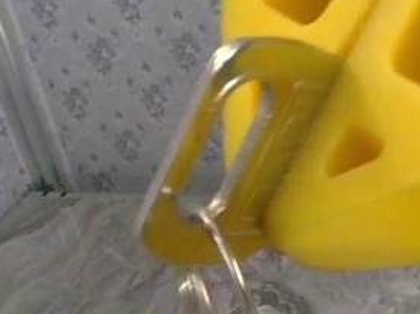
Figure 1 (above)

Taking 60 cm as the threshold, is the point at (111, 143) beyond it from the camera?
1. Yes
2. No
1
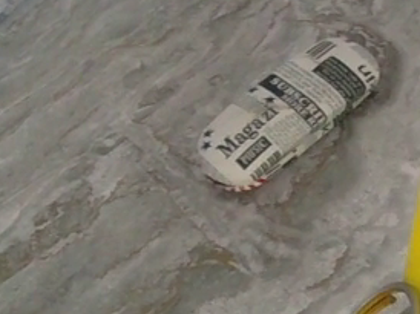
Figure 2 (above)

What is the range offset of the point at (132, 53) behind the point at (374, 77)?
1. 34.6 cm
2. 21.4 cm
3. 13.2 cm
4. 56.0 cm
3
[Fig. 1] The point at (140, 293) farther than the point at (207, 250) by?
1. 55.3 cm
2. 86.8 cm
1
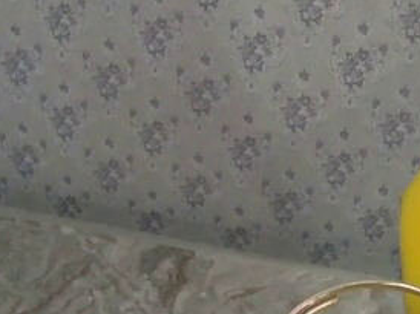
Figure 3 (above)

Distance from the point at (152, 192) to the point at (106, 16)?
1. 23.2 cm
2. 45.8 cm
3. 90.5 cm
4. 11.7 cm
1
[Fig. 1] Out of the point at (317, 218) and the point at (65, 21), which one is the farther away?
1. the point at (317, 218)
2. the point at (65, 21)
2
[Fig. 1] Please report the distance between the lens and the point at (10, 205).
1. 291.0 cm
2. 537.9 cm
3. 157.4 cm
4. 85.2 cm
4
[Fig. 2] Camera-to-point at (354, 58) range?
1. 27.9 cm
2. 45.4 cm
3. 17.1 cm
2
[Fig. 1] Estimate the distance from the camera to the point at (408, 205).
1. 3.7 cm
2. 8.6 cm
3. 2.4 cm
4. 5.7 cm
4
